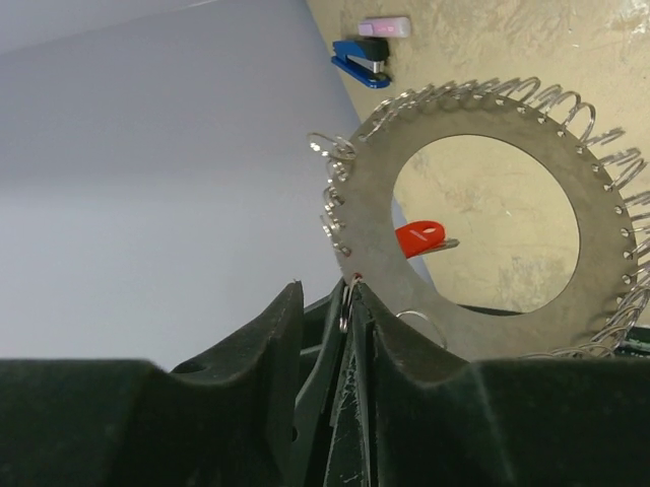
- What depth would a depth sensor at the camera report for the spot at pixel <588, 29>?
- Roughly 31.4 centimeters
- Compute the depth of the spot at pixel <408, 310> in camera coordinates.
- Roughly 16.4 centimeters
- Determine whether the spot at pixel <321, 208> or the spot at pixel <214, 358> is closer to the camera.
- The spot at pixel <214, 358>
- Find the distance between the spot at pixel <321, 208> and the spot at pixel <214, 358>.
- Roughly 69.5 centimeters
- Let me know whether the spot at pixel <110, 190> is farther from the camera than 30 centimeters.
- Yes
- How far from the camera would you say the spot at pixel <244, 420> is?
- Roughly 6.5 centimeters
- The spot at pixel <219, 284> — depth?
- Roughly 71.6 centimeters
